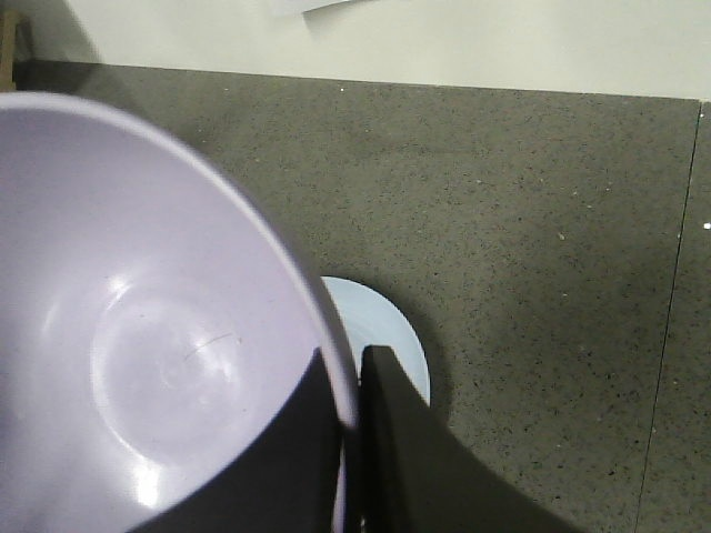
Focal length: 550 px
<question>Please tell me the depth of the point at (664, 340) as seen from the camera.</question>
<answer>41.2 centimeters</answer>
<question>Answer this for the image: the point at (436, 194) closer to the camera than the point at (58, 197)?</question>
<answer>No</answer>
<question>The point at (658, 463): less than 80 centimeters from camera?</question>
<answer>Yes</answer>
